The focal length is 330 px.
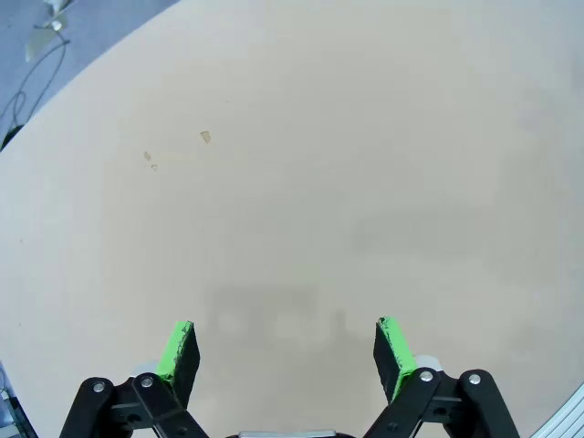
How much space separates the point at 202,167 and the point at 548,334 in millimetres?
343

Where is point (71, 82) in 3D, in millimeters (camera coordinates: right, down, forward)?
(-264, -169, 309)

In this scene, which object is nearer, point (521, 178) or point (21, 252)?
point (521, 178)

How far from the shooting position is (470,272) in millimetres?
236

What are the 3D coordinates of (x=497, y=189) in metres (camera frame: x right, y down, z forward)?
(0.175, -0.029, 0.242)

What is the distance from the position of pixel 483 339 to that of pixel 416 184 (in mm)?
140

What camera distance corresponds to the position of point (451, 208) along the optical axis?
0.803ft

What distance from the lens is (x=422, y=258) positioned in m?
0.242

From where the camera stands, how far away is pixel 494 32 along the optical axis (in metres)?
0.262

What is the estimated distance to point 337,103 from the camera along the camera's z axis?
10.54 inches

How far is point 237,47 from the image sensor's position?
287 millimetres

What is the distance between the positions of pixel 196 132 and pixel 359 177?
0.482ft

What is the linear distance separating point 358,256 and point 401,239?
0.119 feet

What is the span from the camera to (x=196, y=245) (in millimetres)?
263

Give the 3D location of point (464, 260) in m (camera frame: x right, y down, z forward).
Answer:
(0.138, 0.029, 0.238)

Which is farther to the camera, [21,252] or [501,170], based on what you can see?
[21,252]

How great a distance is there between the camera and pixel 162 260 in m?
0.265

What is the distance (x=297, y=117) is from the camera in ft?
0.885

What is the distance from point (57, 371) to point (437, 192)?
0.407 m

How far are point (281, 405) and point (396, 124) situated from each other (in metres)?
0.249

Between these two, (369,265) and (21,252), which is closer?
(369,265)
